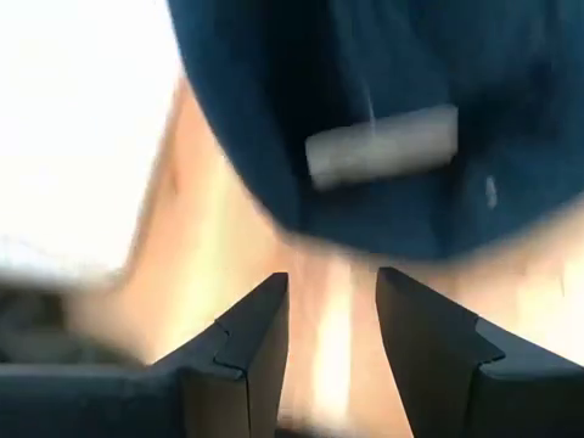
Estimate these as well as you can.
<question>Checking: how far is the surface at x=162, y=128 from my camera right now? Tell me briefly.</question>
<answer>In camera coordinates, the surface at x=162, y=128 has a depth of 29.9 centimeters.</answer>
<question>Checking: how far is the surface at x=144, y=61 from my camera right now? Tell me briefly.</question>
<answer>In camera coordinates, the surface at x=144, y=61 has a depth of 28.5 centimeters.</answer>
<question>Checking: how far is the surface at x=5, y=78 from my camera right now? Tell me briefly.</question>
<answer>In camera coordinates, the surface at x=5, y=78 has a depth of 19.3 centimeters.</answer>
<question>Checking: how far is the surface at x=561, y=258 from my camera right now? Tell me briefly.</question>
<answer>In camera coordinates, the surface at x=561, y=258 has a depth of 16.2 centimeters.</answer>
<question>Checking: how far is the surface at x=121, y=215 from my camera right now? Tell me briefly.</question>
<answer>In camera coordinates, the surface at x=121, y=215 has a depth of 25.6 centimeters.</answer>
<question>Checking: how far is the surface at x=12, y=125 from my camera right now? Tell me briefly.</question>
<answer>In camera coordinates, the surface at x=12, y=125 has a depth of 19.5 centimeters.</answer>
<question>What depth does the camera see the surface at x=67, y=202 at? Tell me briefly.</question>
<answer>The surface at x=67, y=202 is at a depth of 21.9 centimeters.</answer>
